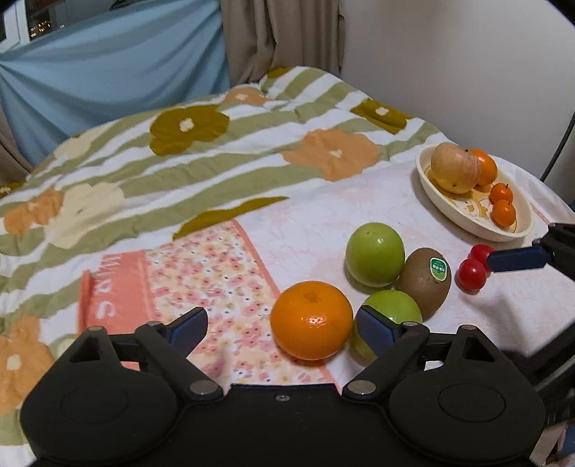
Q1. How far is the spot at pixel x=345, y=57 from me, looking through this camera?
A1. That's 45.3in.

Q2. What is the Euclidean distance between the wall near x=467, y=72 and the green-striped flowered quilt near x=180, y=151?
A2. Estimated: 42.5in.

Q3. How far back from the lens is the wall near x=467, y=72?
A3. 26.2in from the camera.

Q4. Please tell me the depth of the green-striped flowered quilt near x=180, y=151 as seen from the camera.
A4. 27.3in.

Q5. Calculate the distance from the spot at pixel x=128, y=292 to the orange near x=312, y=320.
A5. Somewhere around 6.8in.

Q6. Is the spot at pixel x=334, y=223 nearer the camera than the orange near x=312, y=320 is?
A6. no

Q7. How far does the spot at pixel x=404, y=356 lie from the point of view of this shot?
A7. 2.9in, roughly.

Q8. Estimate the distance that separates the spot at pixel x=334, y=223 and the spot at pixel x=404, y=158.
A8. Just about 21.6in.

